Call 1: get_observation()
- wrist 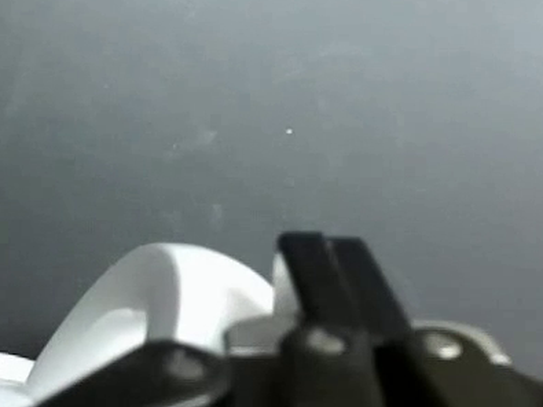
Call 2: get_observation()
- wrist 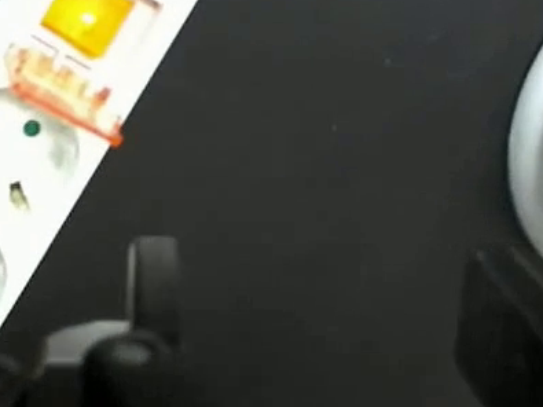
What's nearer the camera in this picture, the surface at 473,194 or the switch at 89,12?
the switch at 89,12
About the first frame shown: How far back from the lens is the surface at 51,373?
26.7 centimetres
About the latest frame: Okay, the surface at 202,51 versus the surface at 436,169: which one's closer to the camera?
the surface at 202,51
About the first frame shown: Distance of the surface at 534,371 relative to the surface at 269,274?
10.9 centimetres
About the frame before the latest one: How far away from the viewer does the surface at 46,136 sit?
31.6 centimetres
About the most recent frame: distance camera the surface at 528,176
38.7 centimetres
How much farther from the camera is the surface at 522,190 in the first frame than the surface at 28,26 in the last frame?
10.8 centimetres
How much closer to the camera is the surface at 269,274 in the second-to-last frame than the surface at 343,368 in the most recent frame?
5.6 centimetres
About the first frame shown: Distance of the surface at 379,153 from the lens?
35.6 centimetres
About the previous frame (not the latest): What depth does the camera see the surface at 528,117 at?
37.5 centimetres
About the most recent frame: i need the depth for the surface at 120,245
34.4 centimetres
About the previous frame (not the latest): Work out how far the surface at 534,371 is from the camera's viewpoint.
38.2 centimetres
